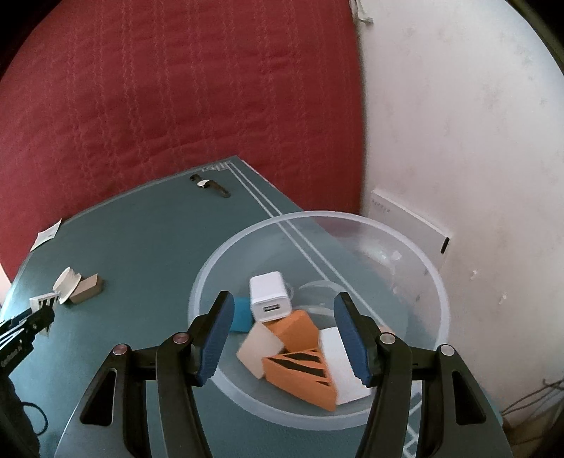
[request] is the white charger near 269,296 thinner than 2 inches across
Write 1 for yes and 0 for no.
[reply] 1
